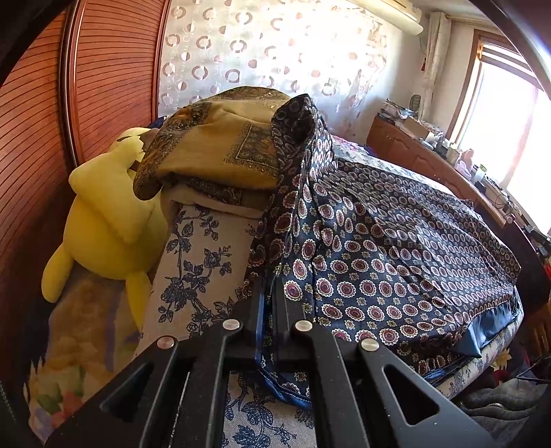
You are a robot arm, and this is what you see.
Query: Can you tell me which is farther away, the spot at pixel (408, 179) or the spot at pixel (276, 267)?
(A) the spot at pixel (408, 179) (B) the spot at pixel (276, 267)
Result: A
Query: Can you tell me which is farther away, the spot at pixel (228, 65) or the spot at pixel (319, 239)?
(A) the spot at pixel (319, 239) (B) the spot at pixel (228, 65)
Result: B
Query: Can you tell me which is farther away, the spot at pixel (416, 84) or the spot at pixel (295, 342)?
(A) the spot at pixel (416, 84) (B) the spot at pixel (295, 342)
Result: A
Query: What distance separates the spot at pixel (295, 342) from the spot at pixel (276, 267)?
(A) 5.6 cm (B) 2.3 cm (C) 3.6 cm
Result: A
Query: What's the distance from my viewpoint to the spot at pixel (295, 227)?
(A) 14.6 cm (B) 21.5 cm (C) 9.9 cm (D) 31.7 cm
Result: A
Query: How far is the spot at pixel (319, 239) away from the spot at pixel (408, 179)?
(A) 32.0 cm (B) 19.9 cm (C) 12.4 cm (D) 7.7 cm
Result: A
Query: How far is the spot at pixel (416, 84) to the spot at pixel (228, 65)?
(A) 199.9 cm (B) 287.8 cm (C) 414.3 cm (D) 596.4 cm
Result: A
